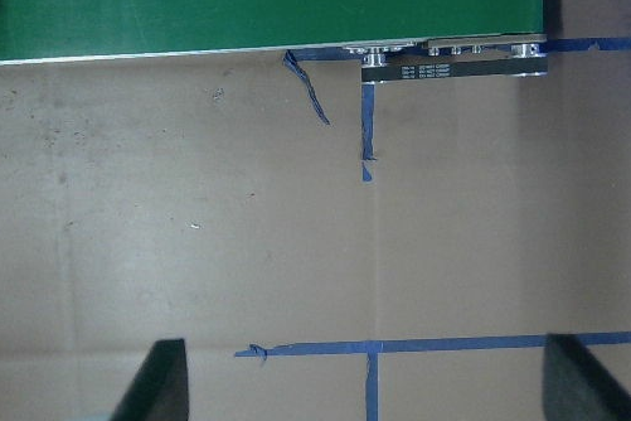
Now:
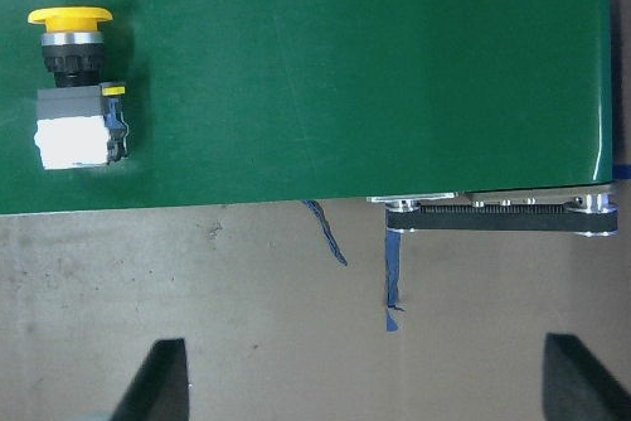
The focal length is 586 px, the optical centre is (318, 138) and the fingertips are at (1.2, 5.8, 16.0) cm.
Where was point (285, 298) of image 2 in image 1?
[277, 152]
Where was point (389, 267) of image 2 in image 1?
[365, 126]
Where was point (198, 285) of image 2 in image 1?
[204, 142]
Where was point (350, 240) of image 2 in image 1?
[332, 102]
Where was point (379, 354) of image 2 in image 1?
[357, 202]
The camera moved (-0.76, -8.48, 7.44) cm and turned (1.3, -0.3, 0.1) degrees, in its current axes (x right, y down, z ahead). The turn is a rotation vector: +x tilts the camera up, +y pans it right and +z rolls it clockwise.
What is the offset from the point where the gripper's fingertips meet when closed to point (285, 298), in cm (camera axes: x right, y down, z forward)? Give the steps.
Match in image 1: (277, 152)
Lens distortion: small
With the camera's turn undone = (277, 152) rotated by (-1.3, 0.3, -0.1) degrees = (280, 165)
Shift in y = 165 - 298 = -133 px
Pixels from centre = 165 - 138 = 27 px
Depth = (focal length * move down - pixels from centre * move ahead) / shift = (586 * (-8.48) - 27 * 7.44) / (-133) = (-4969.28 - 200.88) / (-133) = -5170.16 / (-133) = 38.9 cm
Right of the camera = (x - centre x) * depth / focal length = (285 - 318) * 38.9 / 586 = -2.2 cm
Down from the camera = (y - centre y) * depth / focal length = (298 - 138) * 38.9 / 586 = 10.6 cm
Offset = (right, down, depth) - fingertips = (-2.2, 10.6, 38.9) - (1.2, 5.8, 16.0) = (-3.4, 4.8, 22.9) cm
Between the fingers? no
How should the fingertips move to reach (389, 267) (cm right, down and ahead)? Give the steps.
Match in image 1: (365, 126)
Lens distortion: small
With the camera's turn undone = (365, 126) rotated by (-1.3, 0.3, -0.1) degrees = (368, 139)
Shift in y = 139 - 267 = -128 px
Pixels from centre = 139 - 138 = 1 px
Depth = (focal length * move down - pixels from centre * move ahead) / shift = (586 * (-8.48) - 1 * 7.44) / (-128) = (-4969.28 - 7.44) / (-128) = -4976.72 / (-128) = 38.9 cm
Right of the camera = (x - centre x) * depth / focal length = (389 - 318) * 38.9 / 586 = 4.7 cm
Down from the camera = (y - centre y) * depth / focal length = (267 - 138) * 38.9 / 586 = 8.6 cm
Offset = (right, down, depth) - fingertips = (4.7, 8.6, 38.9) - (1.2, 5.8, 16.0) = (3.5, 2.8, 22.9) cm
Between the fingers? no
